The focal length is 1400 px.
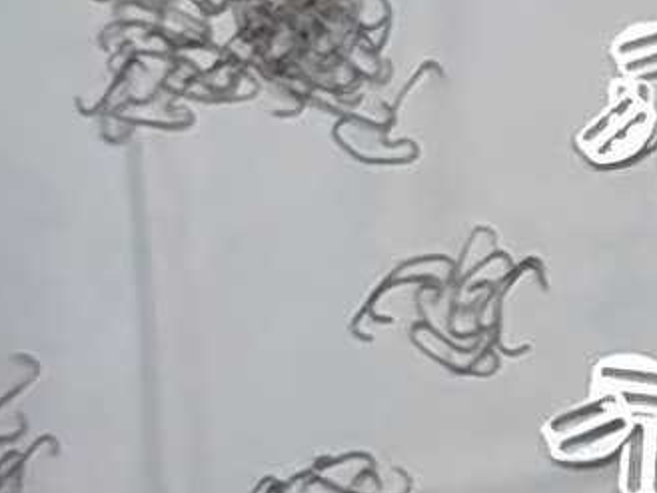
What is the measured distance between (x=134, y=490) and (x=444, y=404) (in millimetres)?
118

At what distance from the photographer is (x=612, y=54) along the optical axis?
572mm

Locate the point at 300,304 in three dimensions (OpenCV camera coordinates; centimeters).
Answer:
(-1.0, 2.3, 55.3)

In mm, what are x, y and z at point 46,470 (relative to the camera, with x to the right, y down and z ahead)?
(-103, 84, 547)

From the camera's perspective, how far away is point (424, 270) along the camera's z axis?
1.798 feet

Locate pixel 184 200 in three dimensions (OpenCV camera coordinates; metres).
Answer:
(-0.056, -0.018, 0.587)

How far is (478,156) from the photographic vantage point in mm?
562

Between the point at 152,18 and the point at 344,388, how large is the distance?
0.191 meters

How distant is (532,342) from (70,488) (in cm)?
17.9

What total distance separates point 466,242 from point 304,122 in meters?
0.090

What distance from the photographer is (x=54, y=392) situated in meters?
0.559

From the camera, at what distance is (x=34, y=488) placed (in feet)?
1.788

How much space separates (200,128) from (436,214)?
109 millimetres

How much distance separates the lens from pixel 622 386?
20.13 inches

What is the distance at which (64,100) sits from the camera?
2.016 ft

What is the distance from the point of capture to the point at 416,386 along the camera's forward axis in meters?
0.533

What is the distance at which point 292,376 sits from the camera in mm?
543

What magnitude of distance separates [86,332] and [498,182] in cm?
16.9
